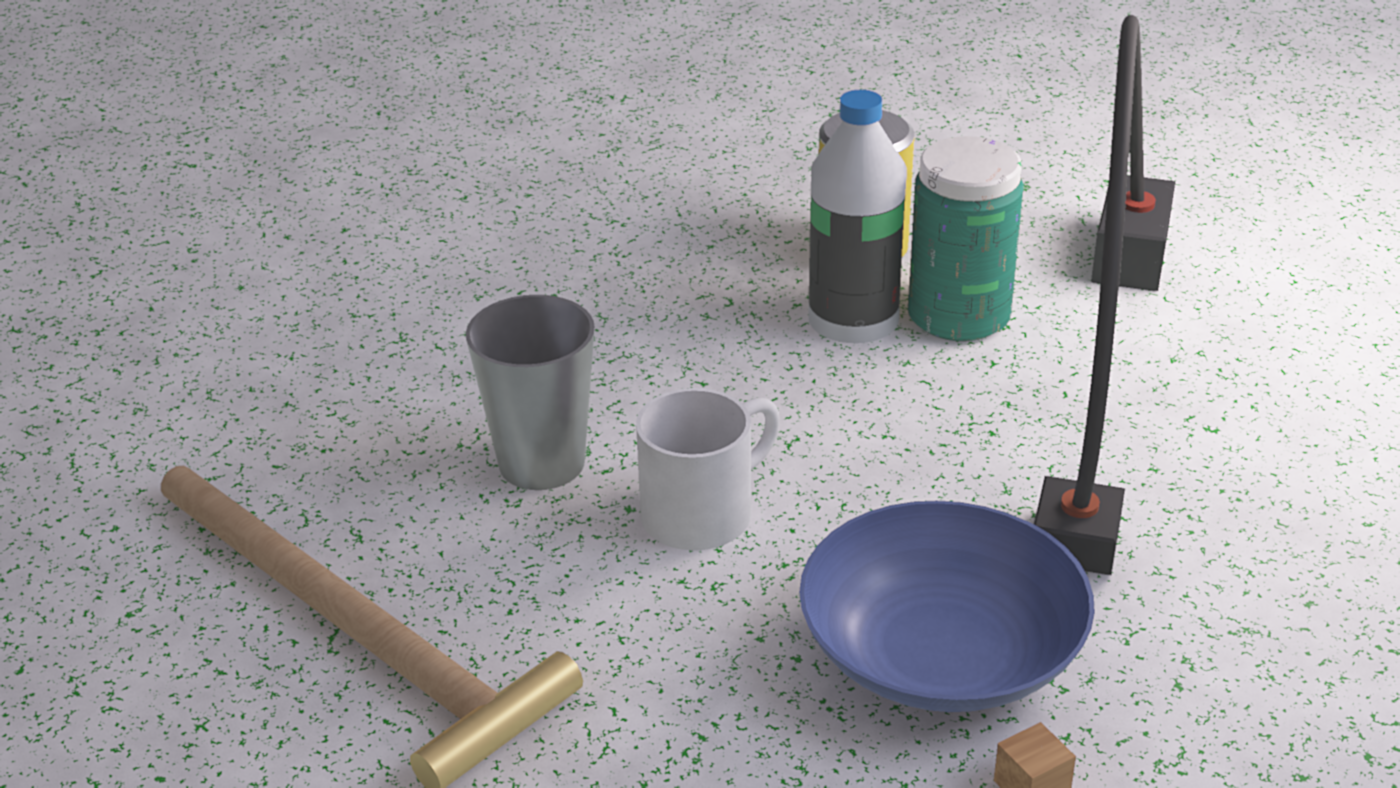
Query: What's the biggest dimension of the bottle? Roughly is fine. Use a full sentence.
Result: The estimate for the length of the bottle is 0.2 m.
Query: How long is the mug at 699,483 please? Roughly is fine. Use a full sentence.
Result: The actual length of the mug at 699,483 is close to 0.1 m.
Query: Planning a pinch grasp: is the mug at 699,483 narrower than the 0.12 m finger gap?
Result: yep
